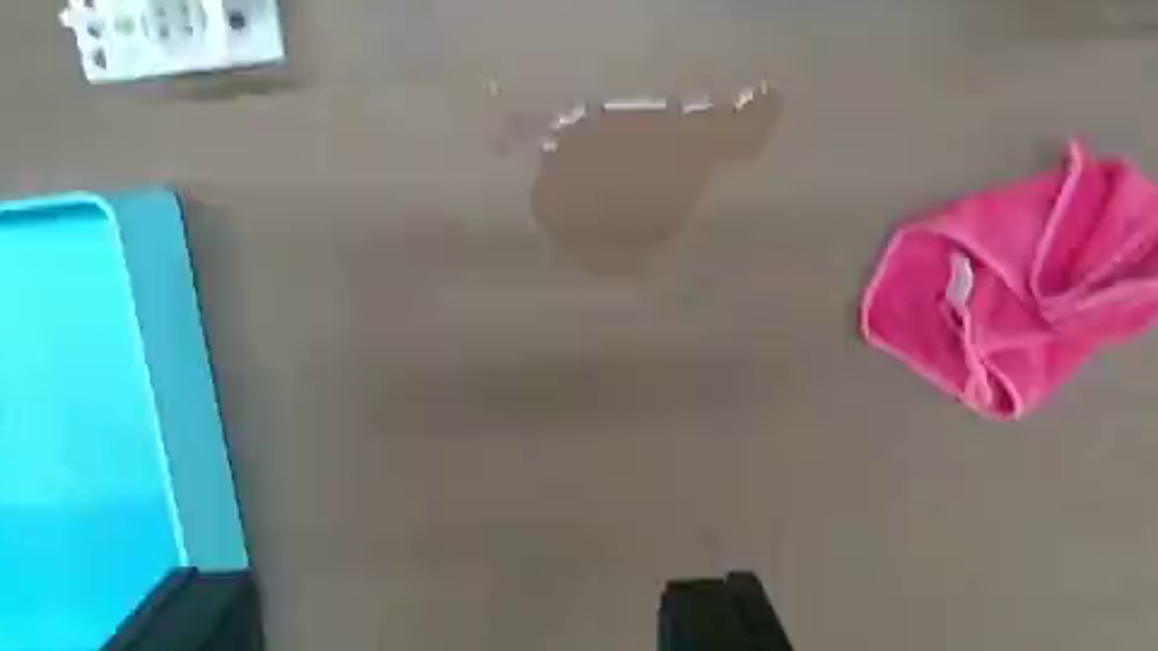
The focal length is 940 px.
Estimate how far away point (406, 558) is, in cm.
59.7
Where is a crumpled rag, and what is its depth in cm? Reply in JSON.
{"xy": [1028, 276], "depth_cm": 52.9}
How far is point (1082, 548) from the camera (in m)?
0.589
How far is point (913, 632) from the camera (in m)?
0.605
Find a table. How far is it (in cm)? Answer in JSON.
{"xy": [474, 408], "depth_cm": 57.1}
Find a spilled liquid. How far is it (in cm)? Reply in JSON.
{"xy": [645, 165], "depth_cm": 53.3}
